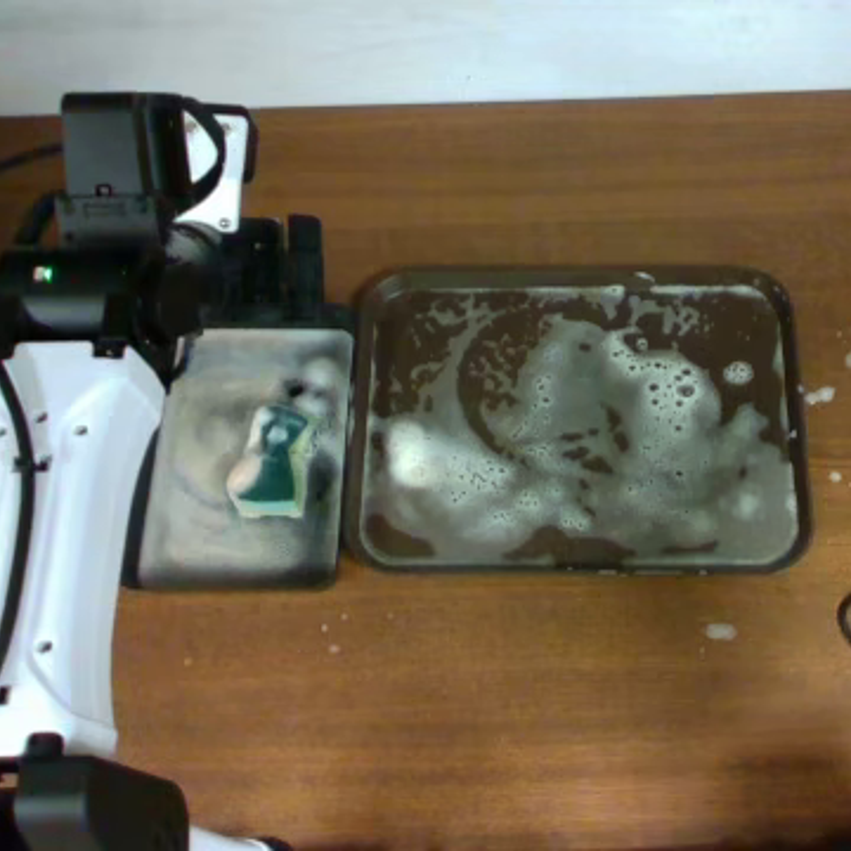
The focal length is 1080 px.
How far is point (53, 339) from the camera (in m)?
0.479
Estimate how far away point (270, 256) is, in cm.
66.8
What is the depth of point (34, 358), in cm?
47.6
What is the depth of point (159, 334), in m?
0.512
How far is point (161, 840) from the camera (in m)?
0.464
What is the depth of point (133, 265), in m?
0.495
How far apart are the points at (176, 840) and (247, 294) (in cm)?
33.0
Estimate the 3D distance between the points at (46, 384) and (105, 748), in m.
0.158
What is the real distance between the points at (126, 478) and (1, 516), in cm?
5.8
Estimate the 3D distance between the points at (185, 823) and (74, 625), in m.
0.119
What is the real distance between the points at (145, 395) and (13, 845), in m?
0.197
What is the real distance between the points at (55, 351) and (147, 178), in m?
0.118
